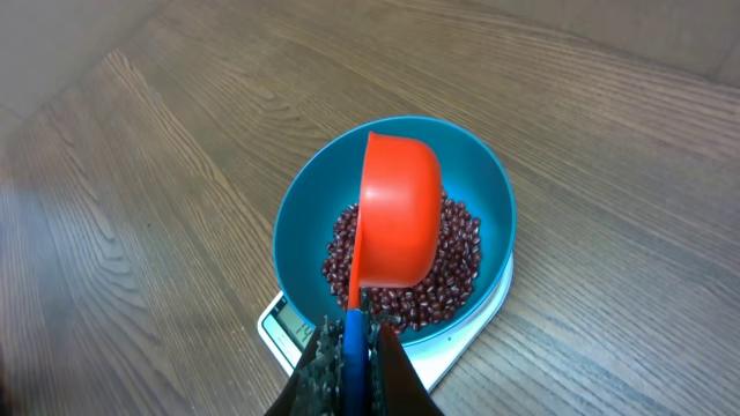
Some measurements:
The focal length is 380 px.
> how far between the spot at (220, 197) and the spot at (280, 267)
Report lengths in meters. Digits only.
0.238
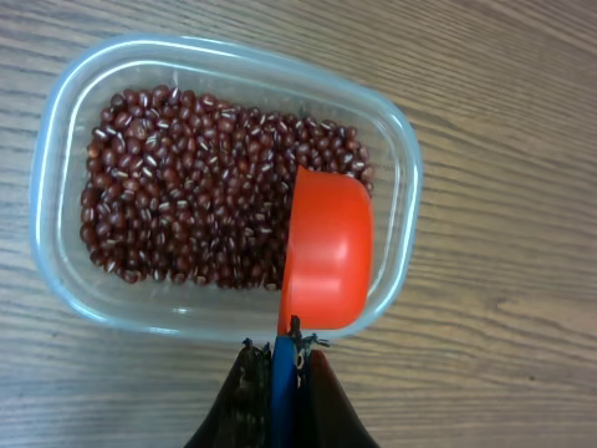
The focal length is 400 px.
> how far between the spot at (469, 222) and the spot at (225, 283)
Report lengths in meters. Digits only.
0.184
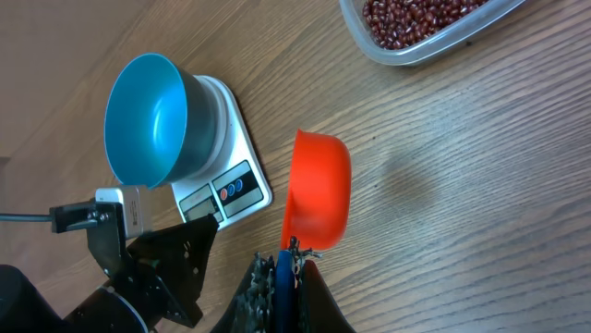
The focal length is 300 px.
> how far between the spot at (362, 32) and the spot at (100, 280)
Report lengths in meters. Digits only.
0.631
